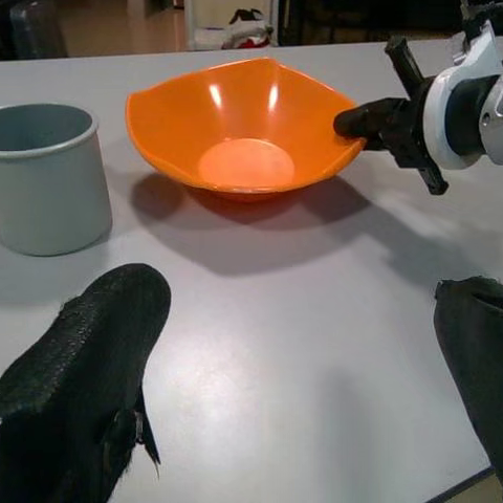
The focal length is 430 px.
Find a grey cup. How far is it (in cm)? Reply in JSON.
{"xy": [35, 172], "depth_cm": 24.6}
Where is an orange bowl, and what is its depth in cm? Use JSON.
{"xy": [241, 127], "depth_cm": 41.8}
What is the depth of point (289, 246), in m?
0.315
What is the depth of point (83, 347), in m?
0.063
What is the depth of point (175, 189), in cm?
36.4
